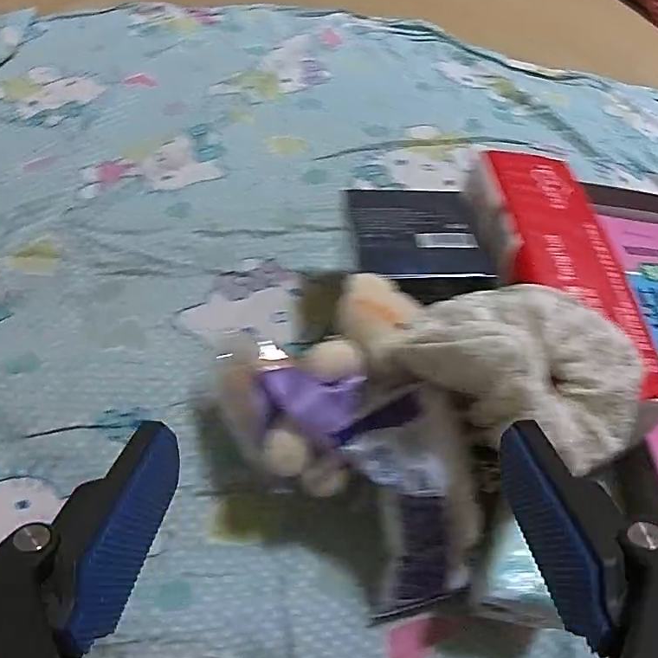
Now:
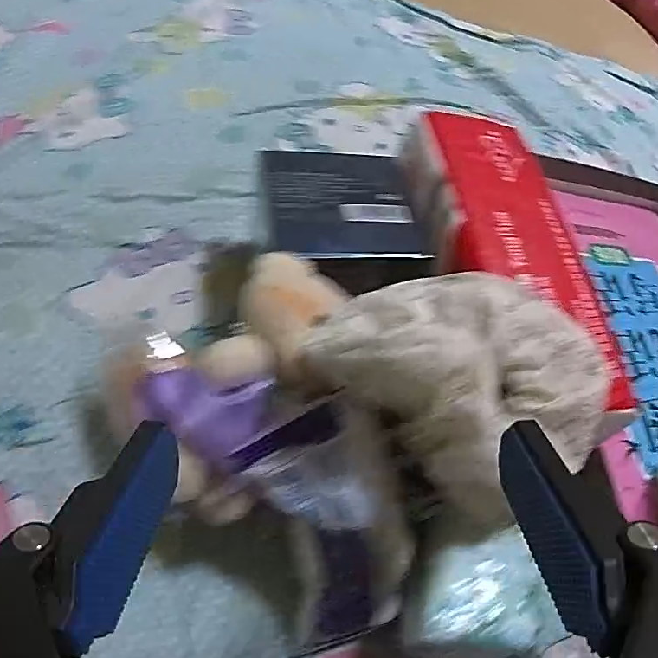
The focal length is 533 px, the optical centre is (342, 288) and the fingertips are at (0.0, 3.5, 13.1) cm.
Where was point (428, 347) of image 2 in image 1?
[489, 338]
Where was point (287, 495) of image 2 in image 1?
[378, 468]
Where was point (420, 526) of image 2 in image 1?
[488, 498]
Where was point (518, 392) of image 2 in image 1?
[566, 380]
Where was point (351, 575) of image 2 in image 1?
[429, 543]
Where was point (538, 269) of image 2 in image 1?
[586, 283]
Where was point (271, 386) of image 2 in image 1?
[363, 380]
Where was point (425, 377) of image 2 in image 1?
[487, 362]
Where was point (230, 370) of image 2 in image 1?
[329, 367]
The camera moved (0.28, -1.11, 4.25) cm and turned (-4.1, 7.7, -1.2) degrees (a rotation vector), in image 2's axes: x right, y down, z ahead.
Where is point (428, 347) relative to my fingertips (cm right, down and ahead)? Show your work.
Same point in image 1: (489, 338)
Lens distortion: small
Without the rotation = (489, 338) rotated by (4.1, -7.7, 1.2) degrees = (413, 301)
Shift in y = 301 - 347 = -46 px
Pixels from centre = 301 - 288 = 13 px
Depth = (focal length * move down - pixels from centre * move ahead) / shift = (533 * (-1.11) - 13 * 4.25) / (-46) = (-591.63 - 55.25) / (-46) = -646.88 / (-46) = 14.1 cm
Right of the camera = (x - centre x) * depth / focal length = (428 - 342) * 14.1 / 533 = 2.3 cm
Down from the camera = (y - centre y) * depth / focal length = (347 - 288) * 14.1 / 533 = 1.6 cm
Offset = (right, down, depth) - fingertips = (2.3, 1.6, 14.1) - (0.0, 3.5, 13.1) = (2.3, -1.9, 1.0) cm
Is that point where the fingertips would close? maybe
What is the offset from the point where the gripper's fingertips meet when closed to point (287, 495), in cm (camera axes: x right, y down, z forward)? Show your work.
Same point in image 1: (378, 468)
Lens distortion: small
Without the rotation = (378, 468) rotated by (4.1, -7.7, 1.2) degrees = (303, 426)
Shift in y = 426 - 495 = -69 px
Pixels from centre = 426 - 288 = 138 px
Depth = (focal length * move down - pixels from centre * move ahead) / shift = (533 * (-1.11) - 138 * 4.25) / (-69) = (-591.63 - 586.5) / (-69) = -1178.13 / (-69) = 17.1 cm
Right of the camera: about -1.9 cm
Down from the camera: about 7.0 cm
Offset = (right, down, depth) - fingertips = (-1.9, 7.0, 17.1) - (0.0, 3.5, 13.1) = (-1.9, 3.5, 4.0) cm
Is that point where the fingertips would close? no
